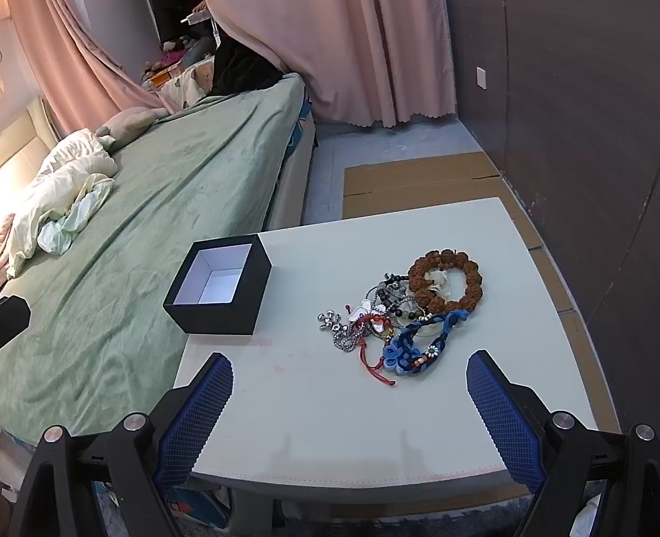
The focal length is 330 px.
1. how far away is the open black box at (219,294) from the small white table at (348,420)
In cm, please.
25.5 cm
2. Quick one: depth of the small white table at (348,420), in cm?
27.8 cm
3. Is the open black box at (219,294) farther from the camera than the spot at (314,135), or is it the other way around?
the spot at (314,135)
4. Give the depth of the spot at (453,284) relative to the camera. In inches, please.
14.0 in
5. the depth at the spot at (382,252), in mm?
420 mm
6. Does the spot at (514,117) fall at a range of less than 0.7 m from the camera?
no
